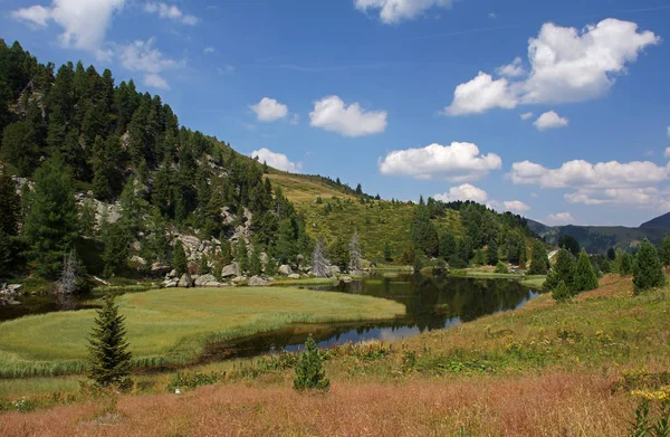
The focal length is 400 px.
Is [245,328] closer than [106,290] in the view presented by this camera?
Yes

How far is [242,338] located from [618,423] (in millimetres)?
41571

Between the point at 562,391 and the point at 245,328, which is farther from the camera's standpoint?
the point at 245,328

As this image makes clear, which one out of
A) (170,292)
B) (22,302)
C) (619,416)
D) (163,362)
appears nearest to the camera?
(619,416)

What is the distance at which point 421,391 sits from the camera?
1237cm

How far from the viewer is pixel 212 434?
8125 millimetres

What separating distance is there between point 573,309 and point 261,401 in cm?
3020

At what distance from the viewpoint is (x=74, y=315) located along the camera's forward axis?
150ft

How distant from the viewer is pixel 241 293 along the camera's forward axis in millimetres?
71688

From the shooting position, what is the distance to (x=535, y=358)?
1989 centimetres

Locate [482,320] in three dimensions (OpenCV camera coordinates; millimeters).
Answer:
(16355, 11232, 44500)

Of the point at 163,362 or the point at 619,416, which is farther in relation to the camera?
the point at 163,362

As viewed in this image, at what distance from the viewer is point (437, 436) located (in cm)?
659

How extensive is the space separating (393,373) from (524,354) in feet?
22.7

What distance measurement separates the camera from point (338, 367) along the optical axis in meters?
25.5

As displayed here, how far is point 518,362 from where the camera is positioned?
19.4 meters

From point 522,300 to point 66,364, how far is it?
71.2 meters

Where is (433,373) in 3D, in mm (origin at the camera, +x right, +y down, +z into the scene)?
(4664, 7325, 19000)

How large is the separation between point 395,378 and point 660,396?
12657 millimetres

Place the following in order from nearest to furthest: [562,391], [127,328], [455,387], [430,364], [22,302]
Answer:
[562,391] < [455,387] < [430,364] < [127,328] < [22,302]

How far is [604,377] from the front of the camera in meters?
10.8

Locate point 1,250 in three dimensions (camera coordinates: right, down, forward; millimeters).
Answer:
(-57336, 5570, 69250)

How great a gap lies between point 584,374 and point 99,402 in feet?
54.4
